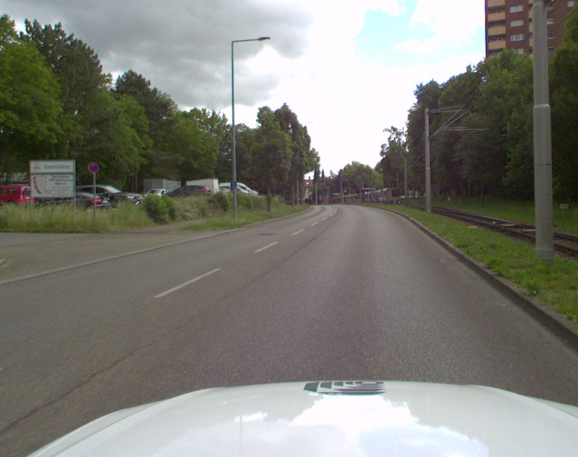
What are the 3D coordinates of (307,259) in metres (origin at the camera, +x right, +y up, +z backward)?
(0.50, -0.73, -11.88)

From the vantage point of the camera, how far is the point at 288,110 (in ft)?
165

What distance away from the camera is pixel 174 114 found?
74.9 metres

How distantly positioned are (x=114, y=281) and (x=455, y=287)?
20.4 ft

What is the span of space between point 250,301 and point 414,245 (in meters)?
8.05

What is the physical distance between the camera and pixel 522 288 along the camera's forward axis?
679 cm

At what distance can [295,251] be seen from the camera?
546 inches

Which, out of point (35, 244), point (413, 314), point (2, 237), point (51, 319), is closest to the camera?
point (413, 314)

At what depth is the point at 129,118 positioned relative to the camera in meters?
57.8

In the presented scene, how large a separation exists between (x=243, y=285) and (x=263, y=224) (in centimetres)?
2048

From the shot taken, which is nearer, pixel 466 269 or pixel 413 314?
pixel 413 314

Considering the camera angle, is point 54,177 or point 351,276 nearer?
point 351,276

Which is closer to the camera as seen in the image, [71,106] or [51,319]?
[51,319]

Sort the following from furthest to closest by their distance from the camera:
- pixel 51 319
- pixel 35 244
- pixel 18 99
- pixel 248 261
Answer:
pixel 18 99, pixel 35 244, pixel 248 261, pixel 51 319

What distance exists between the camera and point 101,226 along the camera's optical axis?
73.2ft

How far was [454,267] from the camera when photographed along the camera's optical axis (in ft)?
32.4

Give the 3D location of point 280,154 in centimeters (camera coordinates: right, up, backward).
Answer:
(-44, 530, -3526)

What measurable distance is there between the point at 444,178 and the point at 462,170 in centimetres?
1804

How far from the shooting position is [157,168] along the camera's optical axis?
64.0 m

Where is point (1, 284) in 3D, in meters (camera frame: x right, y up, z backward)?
(-5.12, -0.96, -9.47)

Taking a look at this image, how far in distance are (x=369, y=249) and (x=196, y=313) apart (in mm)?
7814

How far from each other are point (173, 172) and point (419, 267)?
57.3 meters

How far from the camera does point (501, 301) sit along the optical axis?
22.0ft
